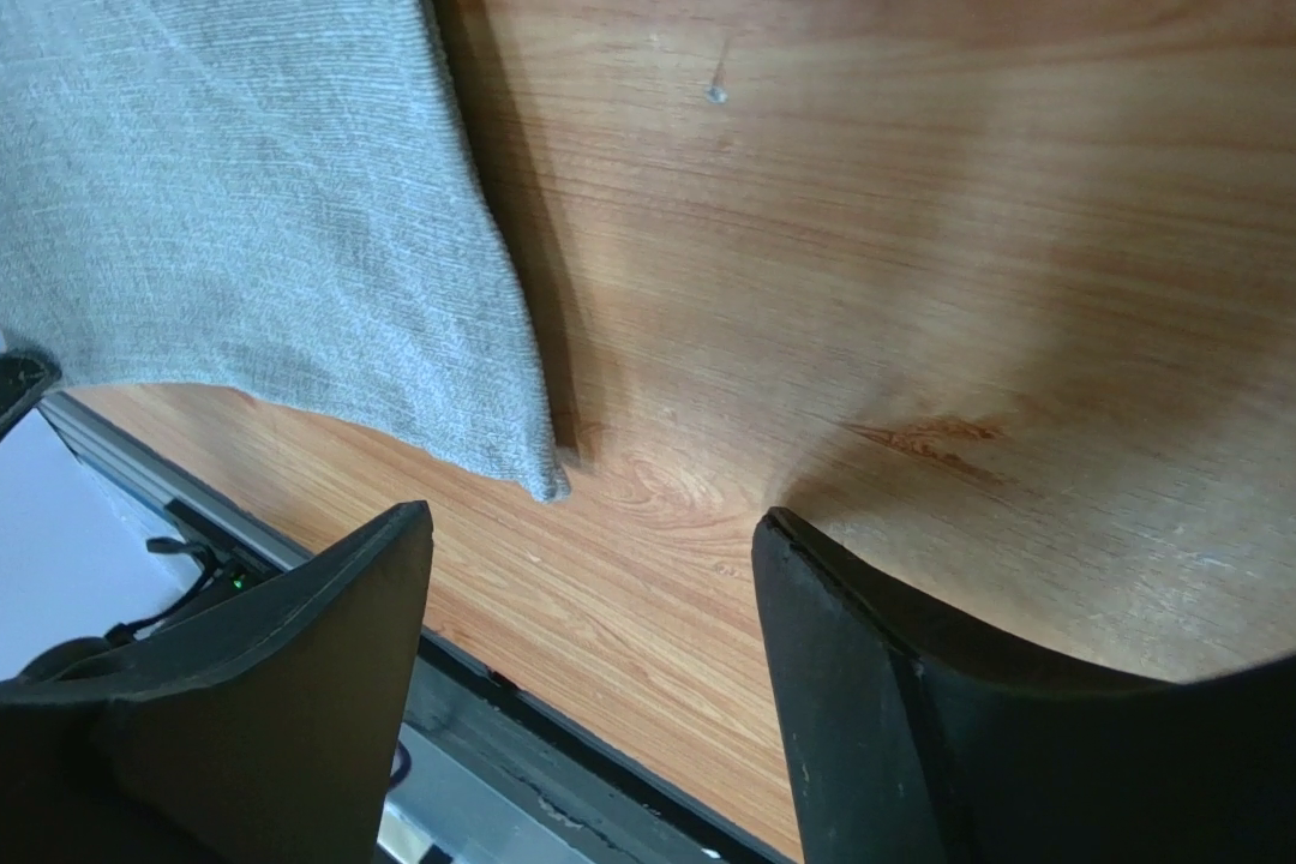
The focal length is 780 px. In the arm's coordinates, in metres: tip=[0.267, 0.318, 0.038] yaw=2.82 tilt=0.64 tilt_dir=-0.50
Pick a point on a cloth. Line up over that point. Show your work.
Cloth: pixel (187, 157)
Spot straight below the gripper: (653, 449)
Error right in the image: about -0.136 m
Error up in the image: about 0.033 m
Image right, in the arm's axes = (cos(yaw), sin(yaw)) = (cos(2.82), sin(2.82)) = (-0.949, 0.316)
Image up, in the arm's axes = (-sin(yaw), cos(yaw)) = (-0.316, -0.949)
Move = error right * image right + error up * image up = -0.136 * (-0.949, 0.316) + 0.033 * (-0.316, -0.949) = (0.119, -0.074) m
Goal = tip + move = (0.267, 0.318) + (0.119, -0.074) = (0.386, 0.244) m
Distance to move = sqrt(0.119^2 + (-0.074)^2) = 0.140 m
Already lined up (within 0.02 m)? 0.140 >= 0.02, so no
